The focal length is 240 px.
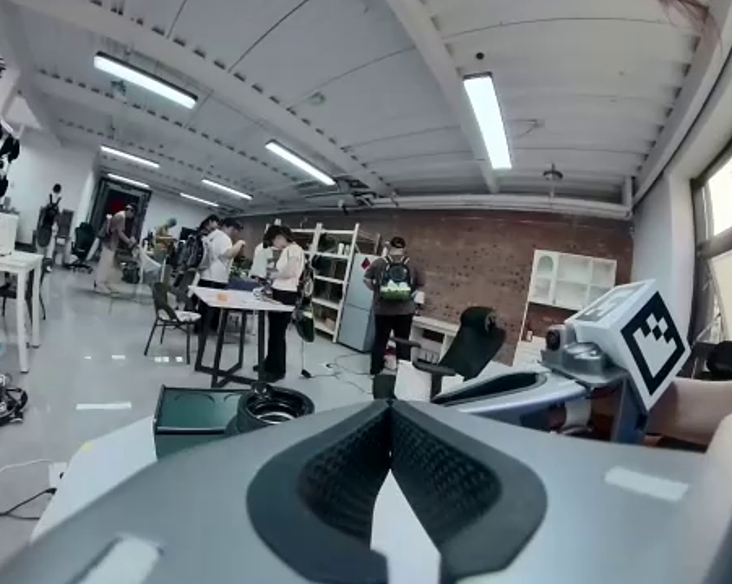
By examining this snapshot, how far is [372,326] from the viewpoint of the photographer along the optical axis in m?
3.696

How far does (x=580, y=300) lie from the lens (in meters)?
2.305

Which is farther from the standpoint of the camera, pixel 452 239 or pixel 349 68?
pixel 452 239

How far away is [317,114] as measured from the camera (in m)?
2.486

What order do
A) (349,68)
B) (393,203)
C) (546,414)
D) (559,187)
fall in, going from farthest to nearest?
(393,203)
(559,187)
(349,68)
(546,414)

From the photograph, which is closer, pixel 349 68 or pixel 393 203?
pixel 349 68

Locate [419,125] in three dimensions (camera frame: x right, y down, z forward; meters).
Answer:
(0.574, -1.861, 2.368)

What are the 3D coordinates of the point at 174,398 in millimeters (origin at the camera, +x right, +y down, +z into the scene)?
(-387, 214, 408)

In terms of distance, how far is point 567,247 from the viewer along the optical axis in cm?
258.3

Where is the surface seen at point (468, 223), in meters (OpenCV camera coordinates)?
(1.547, -1.053, 3.453)

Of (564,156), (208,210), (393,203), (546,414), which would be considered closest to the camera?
(546,414)

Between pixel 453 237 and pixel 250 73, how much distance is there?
3.359 meters

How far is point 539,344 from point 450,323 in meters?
1.275

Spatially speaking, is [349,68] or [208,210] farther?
[208,210]

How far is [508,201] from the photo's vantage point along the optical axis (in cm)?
281.7

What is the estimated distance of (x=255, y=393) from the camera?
0.308 meters

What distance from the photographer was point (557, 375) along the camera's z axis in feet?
0.500

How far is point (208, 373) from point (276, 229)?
1458 mm

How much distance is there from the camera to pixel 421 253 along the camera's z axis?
3.877 metres

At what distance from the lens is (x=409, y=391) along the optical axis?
1322 millimetres

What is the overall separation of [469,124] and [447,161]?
1039 mm

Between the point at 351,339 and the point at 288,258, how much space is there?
1967 mm

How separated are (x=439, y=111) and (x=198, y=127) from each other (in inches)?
138.40
